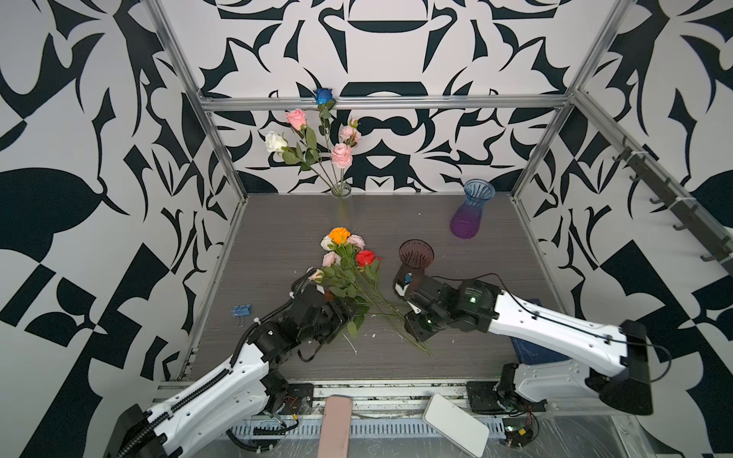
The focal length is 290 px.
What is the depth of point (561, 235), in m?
1.011
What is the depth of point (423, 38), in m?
0.832
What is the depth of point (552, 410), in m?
0.732
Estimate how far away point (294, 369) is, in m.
0.810
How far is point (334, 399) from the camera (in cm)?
73.9
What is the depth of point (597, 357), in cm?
41.7
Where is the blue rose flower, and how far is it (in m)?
(324, 97), 0.884 m
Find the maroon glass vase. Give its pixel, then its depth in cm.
(415, 255), 83.8 cm
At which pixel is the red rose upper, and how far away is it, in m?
(365, 258), 0.978 m
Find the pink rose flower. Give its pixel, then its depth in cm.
(297, 118), 84.2 cm
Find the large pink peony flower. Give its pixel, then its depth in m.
(341, 154), 0.881 m
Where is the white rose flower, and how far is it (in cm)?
(275, 142), 76.6 cm
